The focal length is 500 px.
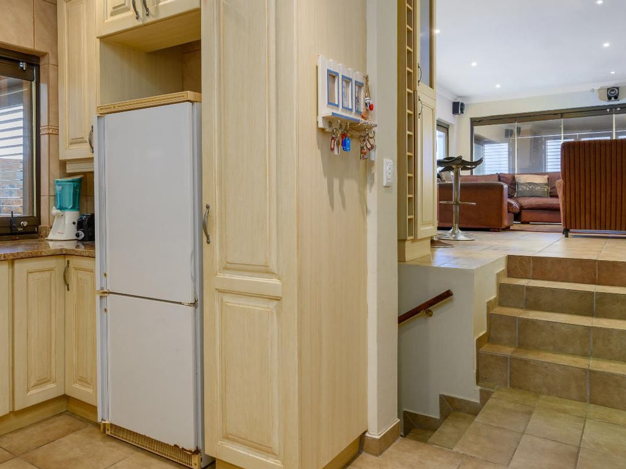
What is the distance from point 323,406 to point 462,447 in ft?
2.57

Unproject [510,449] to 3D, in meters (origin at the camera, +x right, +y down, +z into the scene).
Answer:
(0.87, 0.95, 2.26)

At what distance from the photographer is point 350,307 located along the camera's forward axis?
211 centimetres

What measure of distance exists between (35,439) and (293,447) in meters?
1.41

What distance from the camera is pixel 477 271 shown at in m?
2.91

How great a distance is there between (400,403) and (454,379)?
37cm

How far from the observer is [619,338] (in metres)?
2.82

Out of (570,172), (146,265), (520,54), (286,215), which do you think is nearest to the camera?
(286,215)

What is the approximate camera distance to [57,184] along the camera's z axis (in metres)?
3.03

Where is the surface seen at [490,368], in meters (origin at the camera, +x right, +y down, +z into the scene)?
(1.02, 0.77, 2.94)

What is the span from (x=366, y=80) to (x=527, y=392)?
1956 millimetres

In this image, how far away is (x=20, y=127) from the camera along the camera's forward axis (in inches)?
122

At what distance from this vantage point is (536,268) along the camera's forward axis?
139 inches

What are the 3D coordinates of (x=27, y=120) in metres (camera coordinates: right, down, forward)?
(-1.82, -0.73, 3.12)

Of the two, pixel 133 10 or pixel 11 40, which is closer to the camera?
pixel 133 10

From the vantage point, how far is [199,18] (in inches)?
85.1

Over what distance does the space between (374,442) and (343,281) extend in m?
0.76

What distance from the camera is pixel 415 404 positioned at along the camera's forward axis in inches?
118

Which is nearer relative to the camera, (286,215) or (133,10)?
(286,215)

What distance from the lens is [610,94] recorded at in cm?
868

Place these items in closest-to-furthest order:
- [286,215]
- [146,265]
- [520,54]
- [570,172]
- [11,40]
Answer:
[286,215] < [146,265] < [11,40] < [570,172] < [520,54]

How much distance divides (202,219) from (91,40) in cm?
161

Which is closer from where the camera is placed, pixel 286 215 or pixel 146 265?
pixel 286 215
